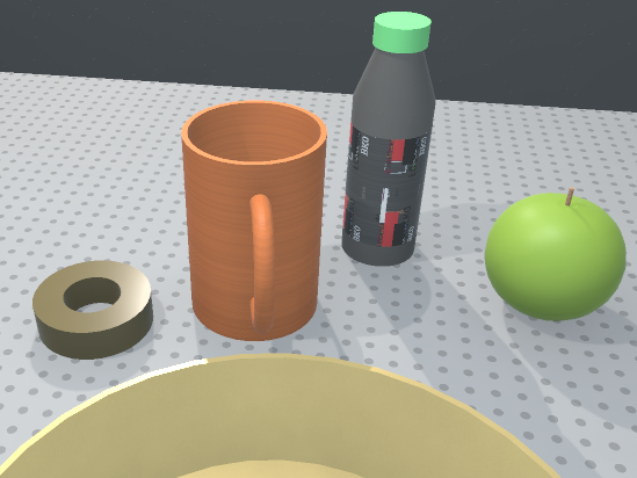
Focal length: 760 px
[request] Checking: how far is the mug at (232, 207) from my camera right now in centimeters? Use a full sentence.
[reply] The mug at (232, 207) appears at a camera distance of 36.9 cm.
[request] Would you say the bottle at (389, 143) sits under 60 cm away from the camera? (Y/N)
[reply] Y
[request] Looking at this photo, what's the depth of the surface at (124, 453) in centimeters? Use a full sentence.
[reply] The depth of the surface at (124, 453) is 31.9 cm.
[request] The bottle at (389, 143) to the mug at (232, 207), how far in centimeters? Use a full sentence.
[reply] Taking depth into account, the bottle at (389, 143) and the mug at (232, 207) are 11.0 cm apart.
[request] How do the surface at (268, 405) and the surface at (64, 285) compare, which is closer to the camera? Use a full sentence.
[reply] Comparing the surface at (268, 405) with the surface at (64, 285), the nearer to the camera is the surface at (268, 405).
[request] Depth to the surface at (62, 255), please. Measure in centimeters. Use a full sentence.
[reply] The depth of the surface at (62, 255) is 47.4 cm.
[request] What's the spatial distance between the surface at (189, 468) and the surface at (124, 453) in centimeters? Use a full sentence.
[reply] The surface at (124, 453) lies at a distance from the surface at (189, 468) of about 3.2 cm.
[request] From the viewpoint of this shot, is the surface at (189, 468) under 80 cm away? (Y/N)
[reply] Y
